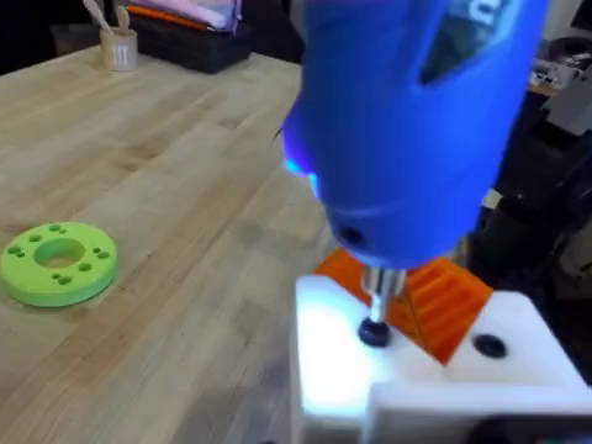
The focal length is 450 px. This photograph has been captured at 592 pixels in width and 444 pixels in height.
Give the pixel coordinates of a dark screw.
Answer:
(376, 332)

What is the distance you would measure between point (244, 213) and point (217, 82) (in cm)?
40.8

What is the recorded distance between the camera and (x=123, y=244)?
42.4 centimetres

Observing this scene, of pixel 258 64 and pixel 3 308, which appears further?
pixel 258 64

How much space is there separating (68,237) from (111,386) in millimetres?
146

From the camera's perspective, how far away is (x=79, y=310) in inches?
13.90

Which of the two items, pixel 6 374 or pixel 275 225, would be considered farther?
pixel 275 225

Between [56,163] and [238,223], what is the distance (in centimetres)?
23.3

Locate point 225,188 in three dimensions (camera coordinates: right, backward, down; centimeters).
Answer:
(-8.5, -53.5, -4.1)

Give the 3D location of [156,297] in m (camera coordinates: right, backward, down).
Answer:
(-0.120, -0.378, 0.065)

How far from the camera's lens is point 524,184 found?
0.414 metres

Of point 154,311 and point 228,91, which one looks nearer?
point 154,311

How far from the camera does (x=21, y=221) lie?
0.424 meters

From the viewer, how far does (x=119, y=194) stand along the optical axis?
1.595 feet

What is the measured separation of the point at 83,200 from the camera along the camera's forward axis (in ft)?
1.533

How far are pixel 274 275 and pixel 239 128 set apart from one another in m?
0.315

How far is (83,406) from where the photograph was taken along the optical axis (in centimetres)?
29.1

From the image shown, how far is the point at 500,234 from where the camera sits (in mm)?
468
